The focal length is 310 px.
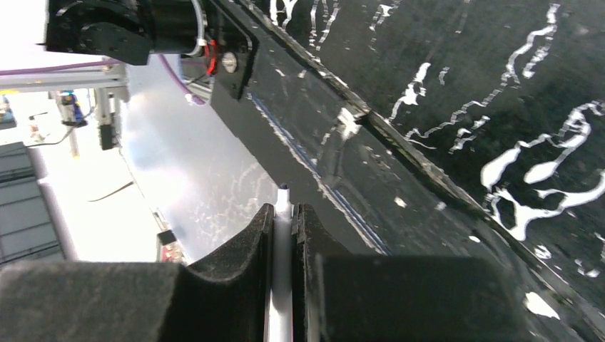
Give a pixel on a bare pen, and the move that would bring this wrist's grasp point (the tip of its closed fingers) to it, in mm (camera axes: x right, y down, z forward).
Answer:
[282,285], offset (1, 25, -32)

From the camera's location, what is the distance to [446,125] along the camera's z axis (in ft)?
0.580

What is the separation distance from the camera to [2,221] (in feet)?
6.077

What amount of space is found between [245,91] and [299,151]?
3.65 inches

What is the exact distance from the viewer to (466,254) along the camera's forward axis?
0.622 ft

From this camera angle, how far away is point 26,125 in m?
1.032

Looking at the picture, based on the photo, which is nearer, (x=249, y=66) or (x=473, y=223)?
(x=473, y=223)

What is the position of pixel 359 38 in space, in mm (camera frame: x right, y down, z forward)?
(37, -90, 204)

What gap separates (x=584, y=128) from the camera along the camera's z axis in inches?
5.25

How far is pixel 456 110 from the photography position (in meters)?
0.170

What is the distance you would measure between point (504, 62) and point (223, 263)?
0.157 meters

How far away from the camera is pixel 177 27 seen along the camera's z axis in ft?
0.980

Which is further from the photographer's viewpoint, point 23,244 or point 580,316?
point 23,244

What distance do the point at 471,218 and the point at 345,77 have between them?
12.3cm

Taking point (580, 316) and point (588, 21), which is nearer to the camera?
point (588, 21)

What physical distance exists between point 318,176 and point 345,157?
3.6 cm

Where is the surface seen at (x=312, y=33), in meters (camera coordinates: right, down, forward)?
(0.007, -0.105, 0.231)

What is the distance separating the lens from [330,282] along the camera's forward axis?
0.033 meters
